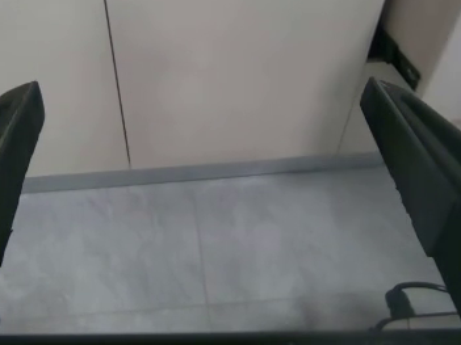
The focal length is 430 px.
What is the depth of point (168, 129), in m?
0.80
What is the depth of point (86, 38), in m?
0.65
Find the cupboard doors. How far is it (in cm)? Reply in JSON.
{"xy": [254, 4], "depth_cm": 63.8}
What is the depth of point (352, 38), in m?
0.69
